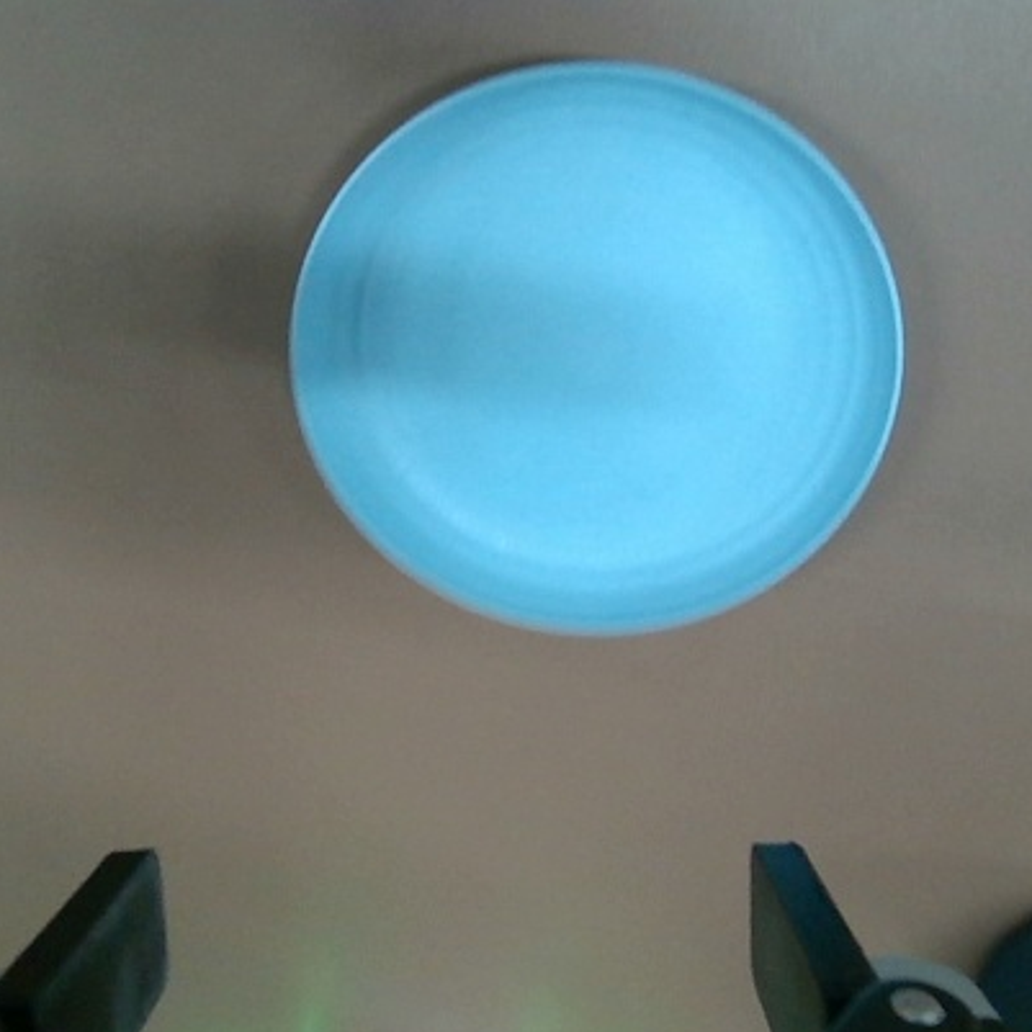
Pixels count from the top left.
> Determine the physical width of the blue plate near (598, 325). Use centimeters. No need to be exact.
It measures about 20 centimeters.
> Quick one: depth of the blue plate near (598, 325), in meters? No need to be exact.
Estimated at 0.34 meters.
